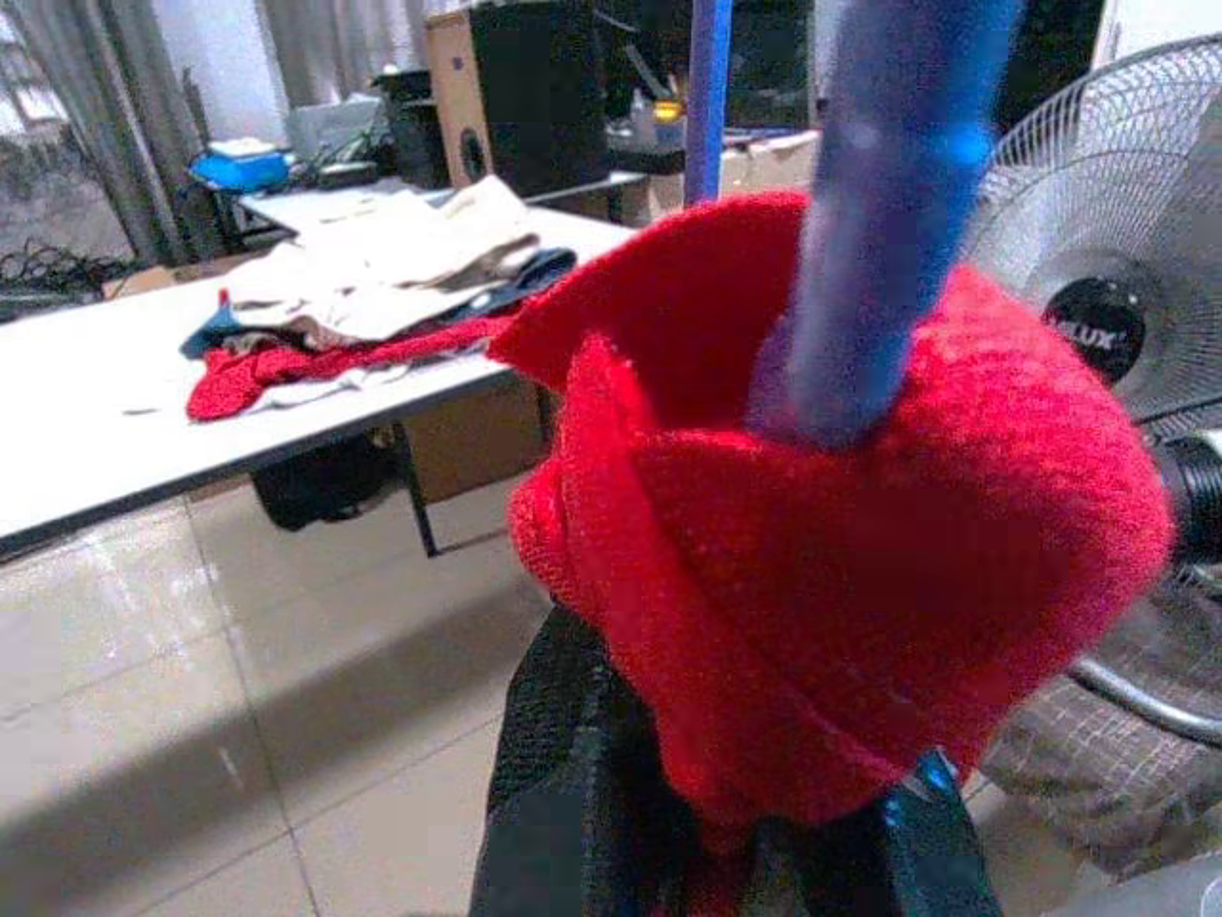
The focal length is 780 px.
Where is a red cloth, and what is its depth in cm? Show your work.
Pixel: (821, 616)
Endpoints: (655, 225), (986, 739)
Span in pixels = sqrt((986 - 655)**2 + (739 - 225)**2) = 611 px
Real span ~ 4.5 cm
Distance = focal length * real span / span in pixels = 780 * 4.5 / 611 = 5.7 cm
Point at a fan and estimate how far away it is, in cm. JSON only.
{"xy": [1096, 224], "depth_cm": 62.7}
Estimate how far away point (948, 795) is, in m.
0.065
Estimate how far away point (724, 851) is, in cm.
6.4
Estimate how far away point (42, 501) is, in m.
0.671
